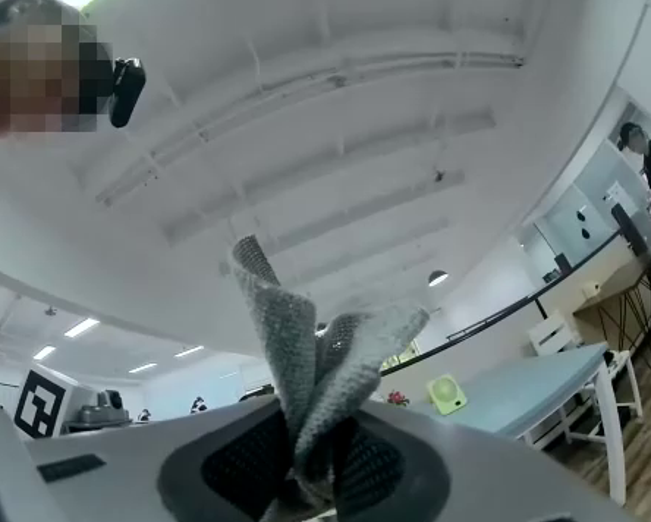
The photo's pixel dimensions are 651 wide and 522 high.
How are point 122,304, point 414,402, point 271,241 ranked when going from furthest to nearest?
point 271,241
point 122,304
point 414,402

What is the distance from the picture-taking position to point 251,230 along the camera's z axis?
3.50 meters

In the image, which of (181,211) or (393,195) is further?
(393,195)

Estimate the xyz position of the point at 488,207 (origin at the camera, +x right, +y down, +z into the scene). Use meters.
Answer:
(3.442, -1.174, 4.073)

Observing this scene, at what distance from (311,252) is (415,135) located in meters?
2.93

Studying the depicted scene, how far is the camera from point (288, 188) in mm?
2867

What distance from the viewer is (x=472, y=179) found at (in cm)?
420.0

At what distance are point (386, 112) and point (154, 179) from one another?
111.82 inches

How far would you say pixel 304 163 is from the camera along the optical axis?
2842mm

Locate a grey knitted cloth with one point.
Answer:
[311,348]

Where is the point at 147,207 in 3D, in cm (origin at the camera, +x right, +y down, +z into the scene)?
(-218.1, -70.4, 223.6)

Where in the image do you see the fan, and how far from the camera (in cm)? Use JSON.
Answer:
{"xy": [447, 395], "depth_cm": 78.8}

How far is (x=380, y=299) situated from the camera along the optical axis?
7.39 m

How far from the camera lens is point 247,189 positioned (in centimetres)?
281.6

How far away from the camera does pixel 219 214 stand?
278.4 centimetres

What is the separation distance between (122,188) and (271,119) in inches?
69.16

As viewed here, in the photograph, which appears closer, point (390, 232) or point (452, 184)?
point (452, 184)

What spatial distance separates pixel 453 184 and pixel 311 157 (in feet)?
10.60

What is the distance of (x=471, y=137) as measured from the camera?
10.655 feet
